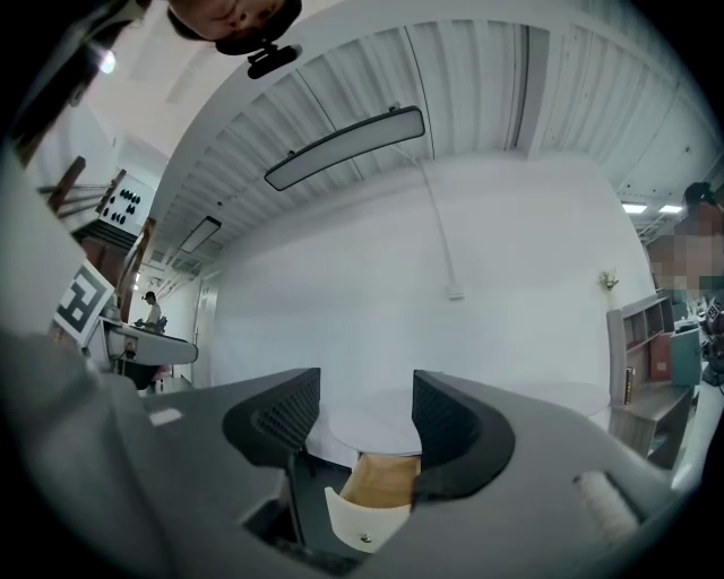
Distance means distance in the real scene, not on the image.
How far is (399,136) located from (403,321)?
1.141 meters

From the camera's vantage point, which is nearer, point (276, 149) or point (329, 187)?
point (276, 149)

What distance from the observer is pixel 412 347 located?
3.207ft

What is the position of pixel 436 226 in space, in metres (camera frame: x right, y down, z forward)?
(0.484, -0.429, 1.116)

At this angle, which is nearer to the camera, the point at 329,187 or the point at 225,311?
the point at 329,187

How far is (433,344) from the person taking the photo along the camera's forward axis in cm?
94.0

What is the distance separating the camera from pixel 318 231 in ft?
4.940

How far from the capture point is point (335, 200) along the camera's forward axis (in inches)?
60.75

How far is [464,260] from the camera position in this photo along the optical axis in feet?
3.258

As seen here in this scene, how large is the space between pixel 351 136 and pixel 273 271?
4.537 feet

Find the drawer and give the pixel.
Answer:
(373, 498)

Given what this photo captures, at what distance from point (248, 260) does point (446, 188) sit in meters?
2.252

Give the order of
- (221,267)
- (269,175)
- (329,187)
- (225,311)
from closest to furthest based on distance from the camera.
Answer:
(269,175) → (329,187) → (225,311) → (221,267)

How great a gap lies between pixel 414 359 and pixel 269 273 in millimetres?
1561

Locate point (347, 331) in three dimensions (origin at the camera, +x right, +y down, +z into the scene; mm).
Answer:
(-134, 308, 1153)

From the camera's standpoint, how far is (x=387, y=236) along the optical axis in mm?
1230

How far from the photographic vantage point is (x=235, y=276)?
188.3 cm

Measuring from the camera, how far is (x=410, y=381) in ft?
3.044
